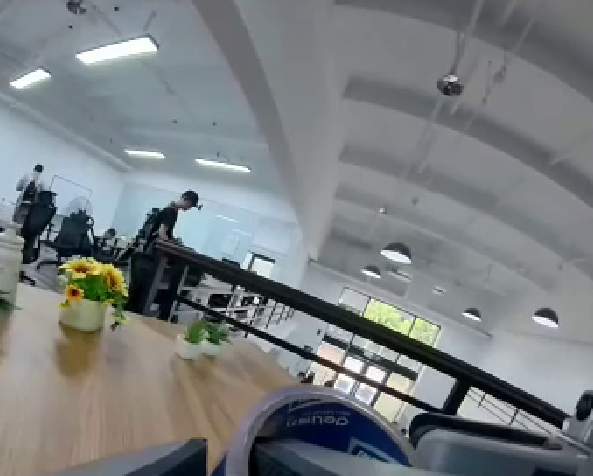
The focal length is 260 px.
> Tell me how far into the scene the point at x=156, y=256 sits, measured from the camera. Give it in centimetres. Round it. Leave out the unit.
126
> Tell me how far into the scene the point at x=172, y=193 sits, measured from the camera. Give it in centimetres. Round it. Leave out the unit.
560
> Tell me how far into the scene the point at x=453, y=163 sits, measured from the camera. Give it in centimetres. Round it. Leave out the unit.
394
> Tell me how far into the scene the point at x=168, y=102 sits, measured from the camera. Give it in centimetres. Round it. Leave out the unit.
410
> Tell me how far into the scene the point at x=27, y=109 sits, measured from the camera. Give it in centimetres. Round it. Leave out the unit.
334
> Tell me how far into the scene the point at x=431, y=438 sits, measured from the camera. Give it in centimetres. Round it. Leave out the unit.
11
